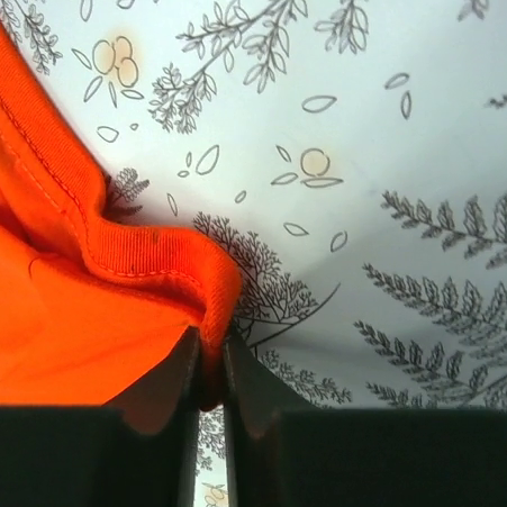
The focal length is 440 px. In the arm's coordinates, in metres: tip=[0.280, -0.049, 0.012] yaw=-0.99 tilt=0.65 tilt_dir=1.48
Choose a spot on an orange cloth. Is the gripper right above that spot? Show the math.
Orange cloth: pixel (7, 295)
Spot straight below the gripper: (212, 331)
Gap right in the picture ≈ -0.111 m
Gap up in the picture ≈ -0.018 m, ignoring height (the point only appears above the landing spot because of the viewpoint)
Picture right, in the arm's axes = (cos(yaw), sin(yaw)) = (cos(-0.99), sin(-0.99)) = (0.549, -0.836)
Picture up, in the arm's axes = (-sin(yaw), cos(yaw)) = (0.836, 0.549)
Move = gap right × picture right + gap up × picture up = -0.111 × (0.549, -0.836) + (-0.018) × (0.836, 0.549) = (-0.076, 0.083) m
Target = tip + move = (0.280, -0.049) + (-0.076, 0.083) = (0.204, 0.034) m
Distance to move = √((-0.076)² + 0.083²) = 0.113 m
Lined up (within 0.02 m)? 0.113 ≥ 0.02, so no
